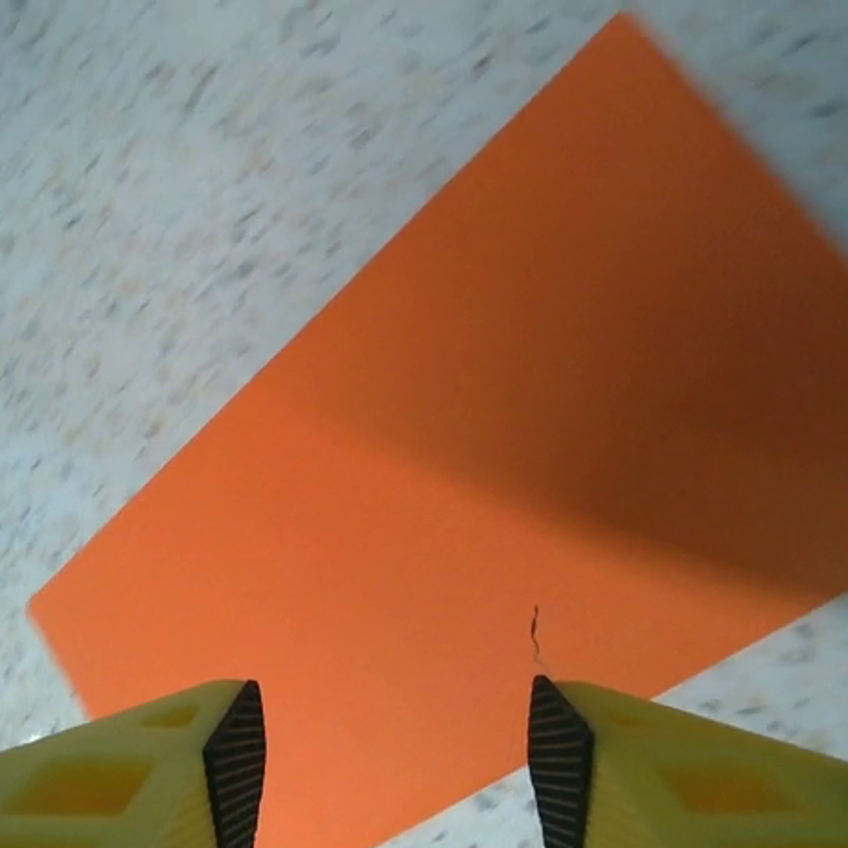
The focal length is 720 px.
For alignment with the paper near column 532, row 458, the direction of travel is right.
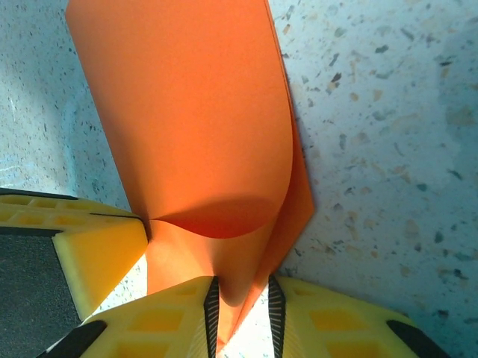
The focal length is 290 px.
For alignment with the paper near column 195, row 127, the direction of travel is left.
